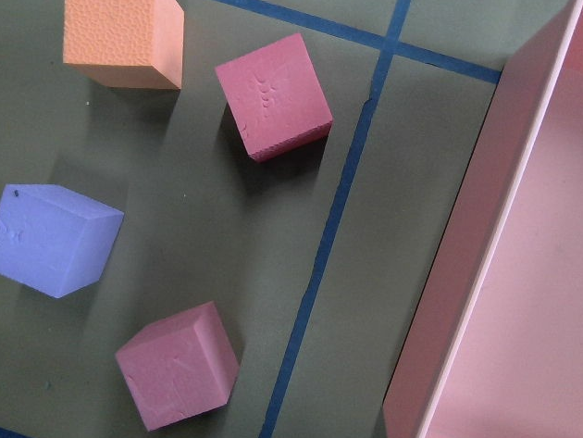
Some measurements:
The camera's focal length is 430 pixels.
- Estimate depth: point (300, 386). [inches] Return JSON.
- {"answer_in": 13.7}
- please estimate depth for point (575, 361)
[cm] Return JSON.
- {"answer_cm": 33.6}
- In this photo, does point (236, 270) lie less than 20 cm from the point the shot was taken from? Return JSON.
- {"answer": false}
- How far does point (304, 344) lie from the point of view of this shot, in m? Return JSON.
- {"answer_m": 0.345}
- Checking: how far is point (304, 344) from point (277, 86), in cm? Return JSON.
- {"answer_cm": 20.0}
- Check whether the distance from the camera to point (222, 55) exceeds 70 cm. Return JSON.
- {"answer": false}
